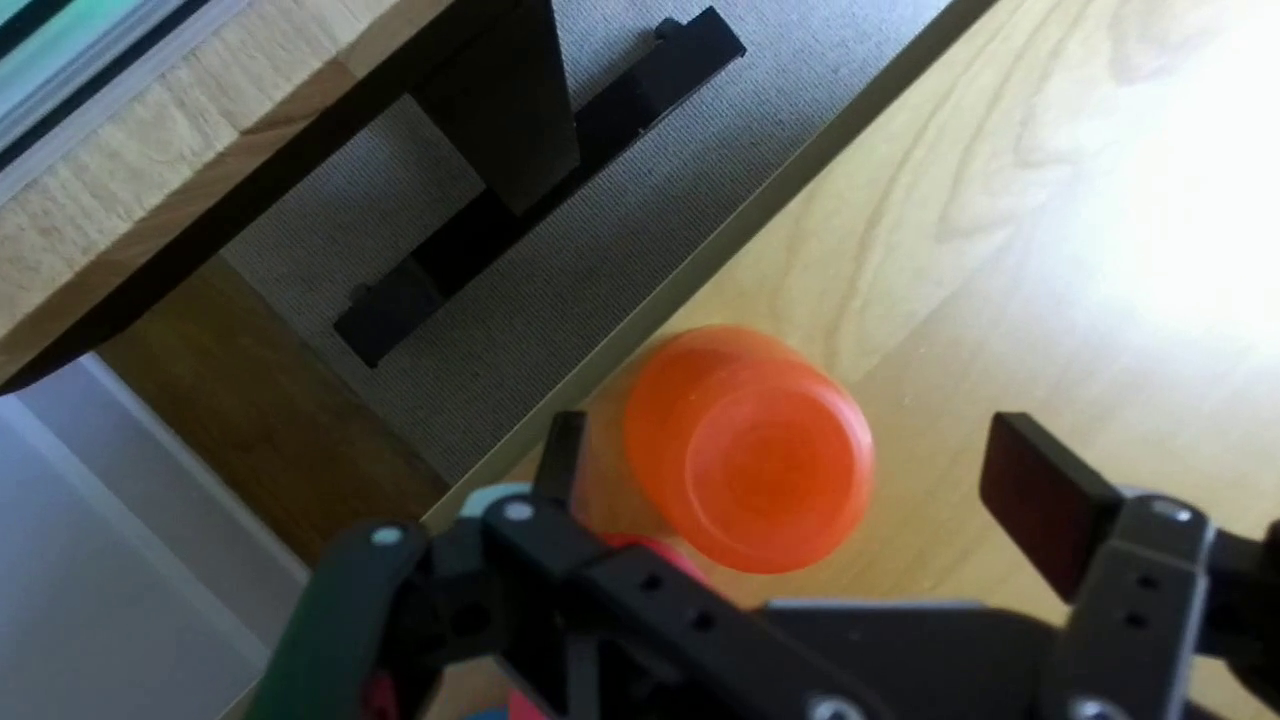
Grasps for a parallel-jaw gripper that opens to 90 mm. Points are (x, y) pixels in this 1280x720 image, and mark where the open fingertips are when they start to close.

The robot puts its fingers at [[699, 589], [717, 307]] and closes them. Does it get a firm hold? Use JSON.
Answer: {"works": true}

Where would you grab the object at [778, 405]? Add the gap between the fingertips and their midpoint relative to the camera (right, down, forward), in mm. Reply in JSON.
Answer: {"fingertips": [[645, 541], [833, 343]], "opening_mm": 79, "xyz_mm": [27, 23, 211]}

